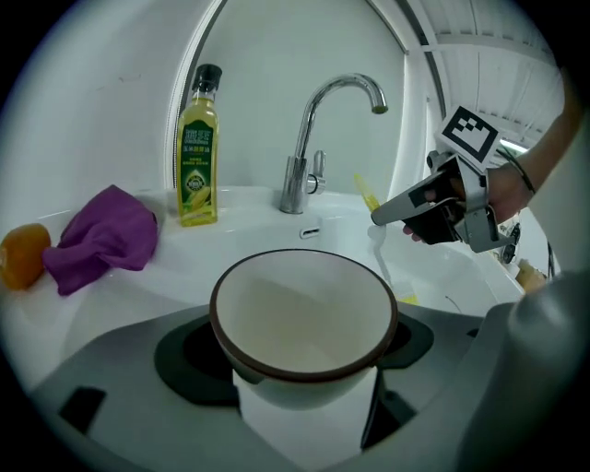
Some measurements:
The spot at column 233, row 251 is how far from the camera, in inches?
Approximately 6.8 inches.
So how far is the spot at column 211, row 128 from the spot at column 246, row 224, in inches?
Approximately 5.0 inches.
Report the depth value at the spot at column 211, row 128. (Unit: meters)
Approximately 0.120 meters.
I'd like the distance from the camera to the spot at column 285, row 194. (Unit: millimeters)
Approximately 258 millimeters.
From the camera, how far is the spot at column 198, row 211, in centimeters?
Approximately 14.9 centimeters.
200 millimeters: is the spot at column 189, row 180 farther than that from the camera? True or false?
False.
